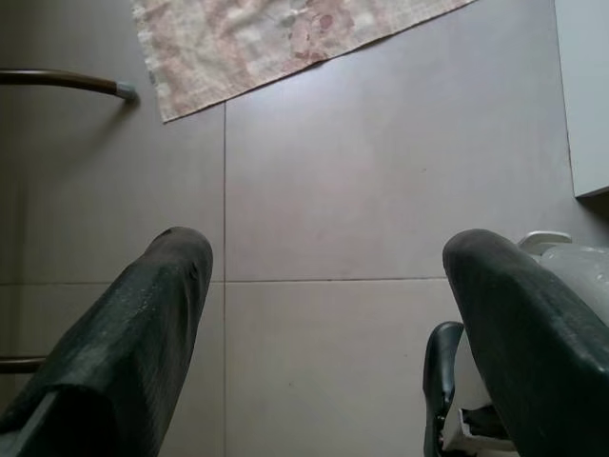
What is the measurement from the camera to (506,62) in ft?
1.81

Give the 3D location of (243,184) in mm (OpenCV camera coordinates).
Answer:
(-99, -68, 592)

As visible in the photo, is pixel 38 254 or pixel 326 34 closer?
pixel 326 34

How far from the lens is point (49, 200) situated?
29.71 inches

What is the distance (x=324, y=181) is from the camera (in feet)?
1.89

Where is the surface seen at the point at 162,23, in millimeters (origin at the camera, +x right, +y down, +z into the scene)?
(-243, -343, 642)

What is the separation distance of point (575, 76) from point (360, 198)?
323 millimetres

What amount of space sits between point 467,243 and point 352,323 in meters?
0.48

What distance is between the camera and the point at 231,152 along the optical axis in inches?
23.59

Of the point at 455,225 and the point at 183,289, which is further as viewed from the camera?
the point at 455,225

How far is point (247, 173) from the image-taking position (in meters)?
0.59

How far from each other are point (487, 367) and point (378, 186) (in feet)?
1.63

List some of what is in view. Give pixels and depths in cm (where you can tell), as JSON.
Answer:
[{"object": "chair leg", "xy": [67, 80]}, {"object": "patterned rug", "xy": [277, 37], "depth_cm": 60.3}]

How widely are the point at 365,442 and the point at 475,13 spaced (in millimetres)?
632

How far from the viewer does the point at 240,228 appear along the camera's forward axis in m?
0.59

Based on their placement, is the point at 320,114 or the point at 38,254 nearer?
the point at 320,114

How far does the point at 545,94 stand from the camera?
542 millimetres

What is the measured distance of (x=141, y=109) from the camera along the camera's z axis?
0.64m
